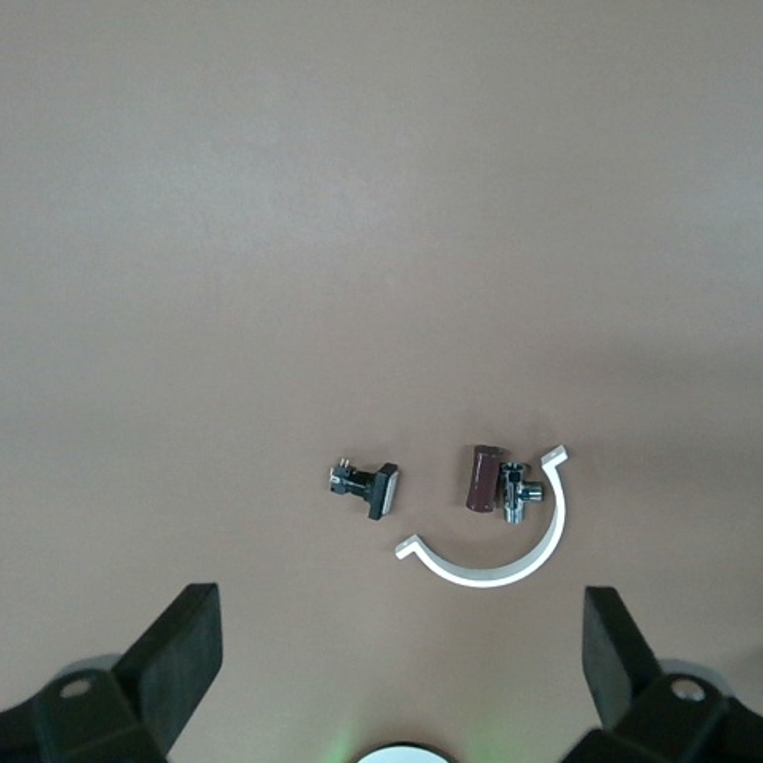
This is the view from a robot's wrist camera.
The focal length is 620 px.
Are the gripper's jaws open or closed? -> Open
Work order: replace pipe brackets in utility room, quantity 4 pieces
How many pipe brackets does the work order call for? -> The work order calls for 4 pieces.
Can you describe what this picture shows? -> A few small items, including a curved white piece, a dark brown cylinder, a shiny metal fitting and a small black part, lie on a plain surface in front of two dark gripper jaws.
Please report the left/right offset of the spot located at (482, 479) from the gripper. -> Right by 5.0 centimetres
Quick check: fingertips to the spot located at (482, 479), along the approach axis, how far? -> About 42.4 centimetres
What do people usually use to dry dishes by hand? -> A tea towel
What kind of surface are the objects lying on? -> A plain, smooth beige-grey surface
